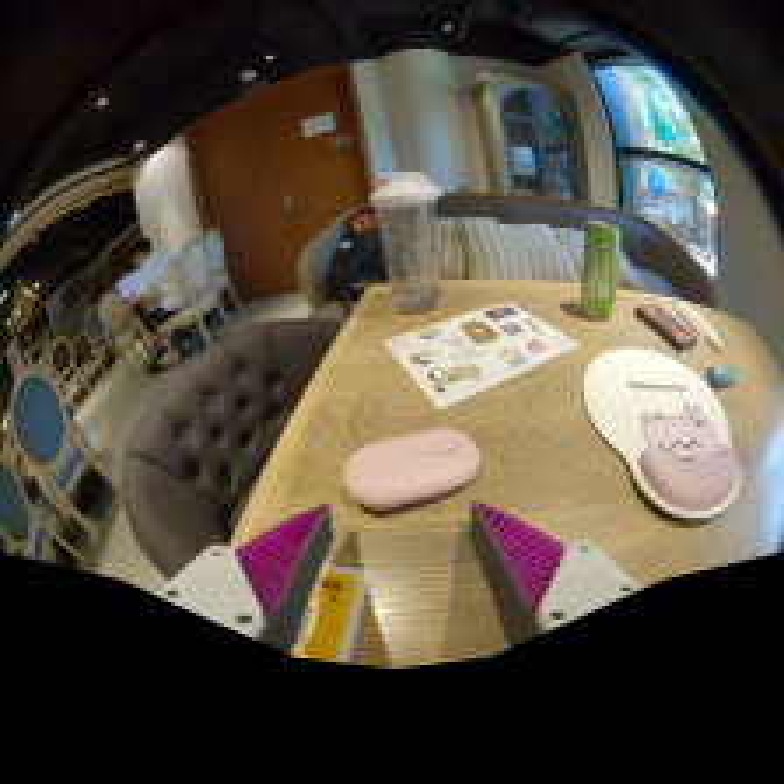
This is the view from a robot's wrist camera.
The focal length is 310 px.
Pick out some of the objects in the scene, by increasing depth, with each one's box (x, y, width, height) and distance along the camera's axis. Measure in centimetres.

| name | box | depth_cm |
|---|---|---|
| yellow card | [290, 564, 74, 98] | 14.7 |
| pink computer mouse | [343, 430, 137, 81] | 22.1 |
| green can | [581, 220, 42, 102] | 33.9 |
| clear plastic bottle | [371, 172, 73, 140] | 34.5 |
| sticker sheet | [385, 301, 193, 109] | 35.4 |
| brown tufted chair | [122, 318, 218, 260] | 49.0 |
| striped pillow | [458, 217, 123, 67] | 101.9 |
| striped pillow | [553, 228, 91, 62] | 105.6 |
| black backpack | [326, 206, 62, 112] | 113.4 |
| striped pillow | [434, 217, 35, 63] | 114.1 |

